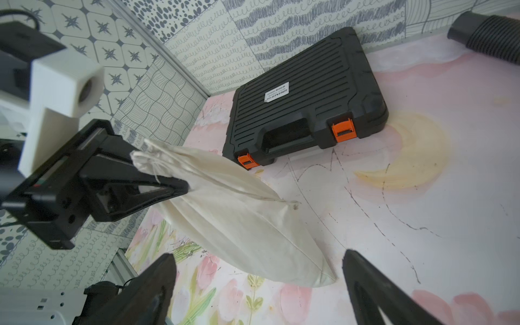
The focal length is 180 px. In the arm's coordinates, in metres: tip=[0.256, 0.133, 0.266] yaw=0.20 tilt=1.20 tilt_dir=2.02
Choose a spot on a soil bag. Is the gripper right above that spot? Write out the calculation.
Soil bag: pixel (239, 225)
Where the gripper would land: (350, 296)
Offset right in the image ≈ -0.066 m
Offset up in the image ≈ 0.050 m
Image right, in the arm's axes = (cos(yaw), sin(yaw)) = (cos(0.20), sin(0.20)) = (0.980, 0.199)
Image up, in the arm's axes = (-sin(yaw), cos(yaw)) = (-0.199, 0.980)
Move = offset right × image right + offset up × image up = -0.066 × (0.980, 0.199) + 0.050 × (-0.199, 0.980) = (-0.075, 0.036) m
Target = tip + move = (0.256, 0.133) + (-0.075, 0.036) = (0.181, 0.169) m
Distance to move = √((-0.075)² + 0.036²) = 0.083 m
Lined up (within 0.02 m)? 0.083 ≥ 0.02, so no
